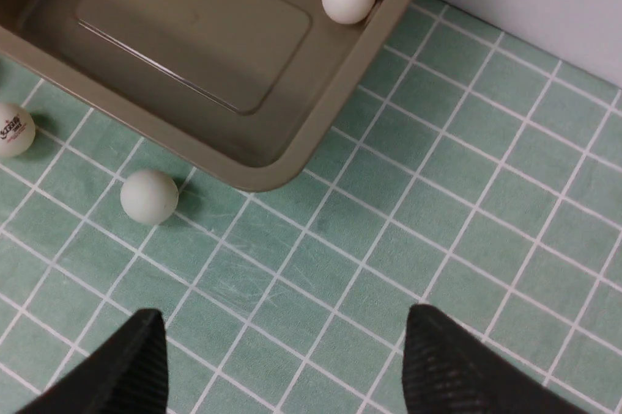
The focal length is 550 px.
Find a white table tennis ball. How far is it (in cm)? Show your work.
Pixel: (148, 192)
Opposite edges: (123, 183), (174, 209)
Span in the image = √((174 − 123)² + (209 − 183)²) = 57 px
Real span ≈ 3.9 cm
Depth = focal length × real span / span in the image = 550 × 3.9 / 57 = 37.6 cm
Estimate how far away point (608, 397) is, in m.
0.369
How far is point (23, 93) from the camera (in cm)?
43.7
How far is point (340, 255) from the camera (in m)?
0.398
